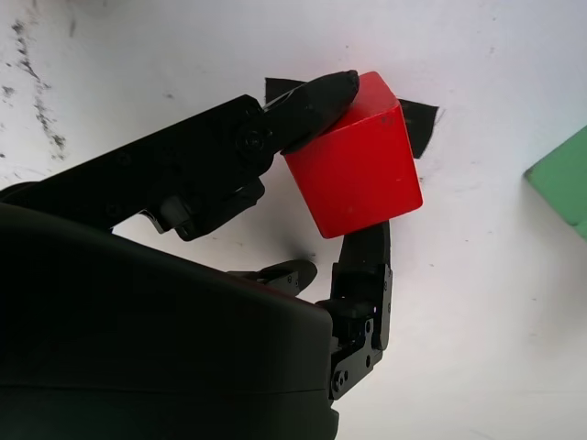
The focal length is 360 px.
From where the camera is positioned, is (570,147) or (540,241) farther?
(540,241)

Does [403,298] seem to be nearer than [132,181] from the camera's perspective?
No

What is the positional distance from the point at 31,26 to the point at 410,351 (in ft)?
1.086

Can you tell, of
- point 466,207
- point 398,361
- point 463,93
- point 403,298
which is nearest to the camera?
point 463,93

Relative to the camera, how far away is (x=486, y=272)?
255 mm

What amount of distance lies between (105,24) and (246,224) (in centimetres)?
12.0

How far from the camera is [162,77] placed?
163 mm

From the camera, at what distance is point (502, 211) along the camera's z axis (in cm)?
22.1

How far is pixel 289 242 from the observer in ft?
0.755

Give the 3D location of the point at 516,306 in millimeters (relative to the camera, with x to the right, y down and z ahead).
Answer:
(169, 67, 280)

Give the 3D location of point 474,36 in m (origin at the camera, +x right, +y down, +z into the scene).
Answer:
(0.077, -0.082, 0.158)

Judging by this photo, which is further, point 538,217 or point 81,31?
point 538,217

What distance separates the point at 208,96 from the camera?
17.0 cm

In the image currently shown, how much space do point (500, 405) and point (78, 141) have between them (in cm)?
45.4

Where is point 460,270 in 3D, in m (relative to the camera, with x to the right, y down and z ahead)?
(0.112, 0.035, 0.253)

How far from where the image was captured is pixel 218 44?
15.5 cm

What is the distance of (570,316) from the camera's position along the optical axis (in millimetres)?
291

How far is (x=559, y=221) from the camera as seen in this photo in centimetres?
22.8

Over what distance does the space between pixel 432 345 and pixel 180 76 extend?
0.929 feet

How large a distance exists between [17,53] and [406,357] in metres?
0.335

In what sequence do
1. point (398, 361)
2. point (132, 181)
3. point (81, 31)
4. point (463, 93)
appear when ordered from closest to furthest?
point (132, 181), point (81, 31), point (463, 93), point (398, 361)

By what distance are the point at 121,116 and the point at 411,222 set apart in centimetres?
17.1

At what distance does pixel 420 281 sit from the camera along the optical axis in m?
0.259
